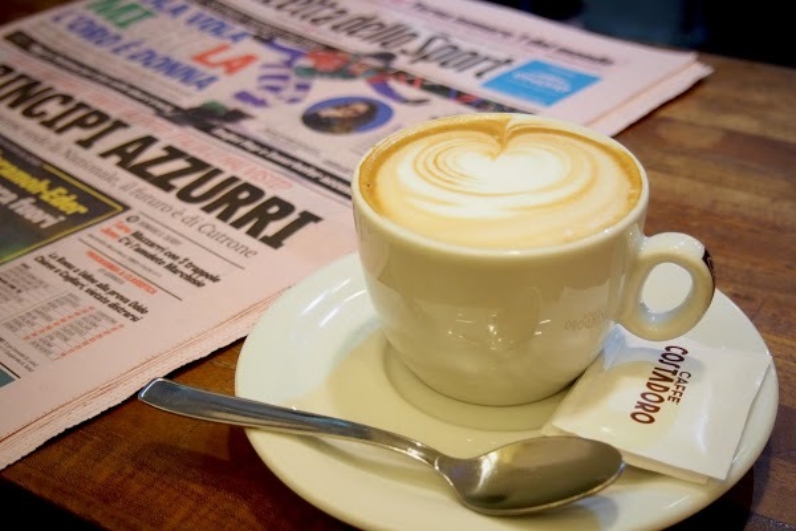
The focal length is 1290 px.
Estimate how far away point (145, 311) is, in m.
0.466
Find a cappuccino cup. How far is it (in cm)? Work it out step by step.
Location: (511, 251)
Edges: (354, 219), (713, 294)
Apparent span = sqrt((713 - 354)^2 + (294 - 219)^2) = 367 px
Actual span: about 10.8 cm
Depth = focal length * actual span / apparent span = 1290 * 10.8 / 367 = 38.0 cm
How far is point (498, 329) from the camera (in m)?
0.371
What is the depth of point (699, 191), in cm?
53.0
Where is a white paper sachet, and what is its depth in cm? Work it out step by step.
Location: (663, 404)
Edges: (560, 404), (751, 404)
Apparent span = 751 - 560 = 191 px
Actual span: about 5.6 cm
Depth = focal length * actual span / apparent span = 1290 * 5.6 / 191 = 37.8 cm
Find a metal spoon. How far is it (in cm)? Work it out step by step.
Location: (468, 478)
Edges: (138, 394), (616, 478)
Apparent span = sqrt((616 - 138)^2 + (478 - 394)^2) = 485 px
Actual span: about 13.4 cm
Depth = focal length * actual span / apparent span = 1290 * 13.4 / 485 = 35.6 cm
